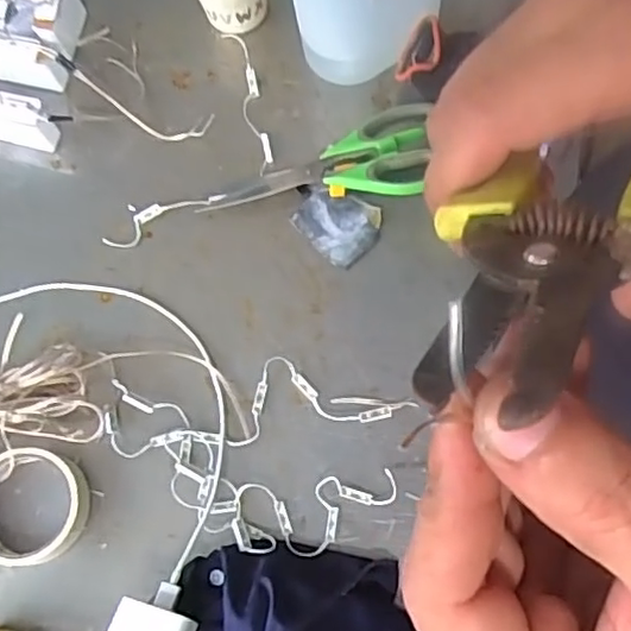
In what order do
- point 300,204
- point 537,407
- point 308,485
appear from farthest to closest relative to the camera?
1. point 300,204
2. point 308,485
3. point 537,407

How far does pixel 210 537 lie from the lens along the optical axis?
0.556 m

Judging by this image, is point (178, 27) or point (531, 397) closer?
point (531, 397)

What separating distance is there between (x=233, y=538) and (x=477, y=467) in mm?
458

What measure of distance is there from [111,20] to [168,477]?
44.3 centimetres

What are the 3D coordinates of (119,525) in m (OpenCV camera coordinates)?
(-0.158, 0.172, 0.579)

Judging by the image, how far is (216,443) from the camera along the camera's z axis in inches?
22.83

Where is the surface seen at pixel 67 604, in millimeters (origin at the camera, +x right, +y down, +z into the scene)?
(-196, 229, 562)

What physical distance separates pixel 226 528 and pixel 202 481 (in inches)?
1.63

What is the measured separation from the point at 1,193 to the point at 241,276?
0.253 meters

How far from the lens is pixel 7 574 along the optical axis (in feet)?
1.876

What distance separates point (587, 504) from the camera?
0.125m

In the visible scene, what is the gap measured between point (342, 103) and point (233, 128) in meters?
0.105

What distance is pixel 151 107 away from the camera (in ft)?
2.270

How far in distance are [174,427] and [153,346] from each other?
0.077 metres

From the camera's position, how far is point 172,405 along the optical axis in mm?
591

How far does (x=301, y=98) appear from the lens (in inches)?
26.99

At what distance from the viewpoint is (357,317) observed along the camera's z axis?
0.596m

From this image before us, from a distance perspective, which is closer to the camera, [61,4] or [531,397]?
[531,397]

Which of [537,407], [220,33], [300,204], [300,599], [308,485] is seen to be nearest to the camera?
[537,407]

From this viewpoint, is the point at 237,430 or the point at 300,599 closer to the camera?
the point at 300,599

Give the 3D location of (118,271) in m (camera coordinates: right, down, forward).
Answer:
(-0.171, -0.037, 0.638)

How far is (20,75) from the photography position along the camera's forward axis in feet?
2.342
